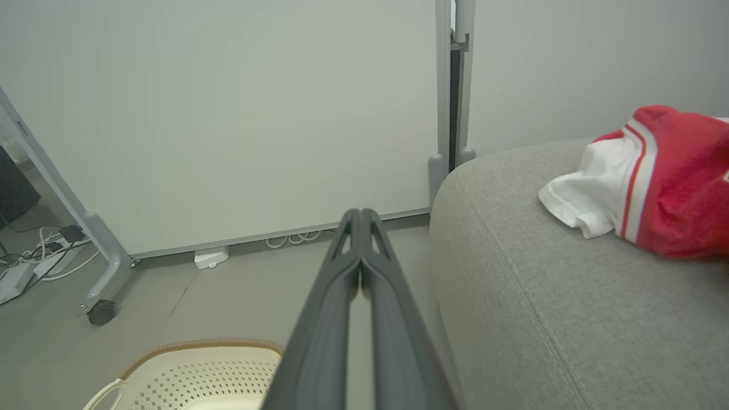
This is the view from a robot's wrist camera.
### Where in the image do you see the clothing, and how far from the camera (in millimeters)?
655,176, 201 mm

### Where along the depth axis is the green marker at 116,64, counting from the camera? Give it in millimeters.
Not found

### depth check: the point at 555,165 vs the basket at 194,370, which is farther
basket at 194,370

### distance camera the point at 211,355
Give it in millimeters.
453

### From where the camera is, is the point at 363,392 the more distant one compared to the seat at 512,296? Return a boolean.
True

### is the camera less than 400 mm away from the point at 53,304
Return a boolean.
False

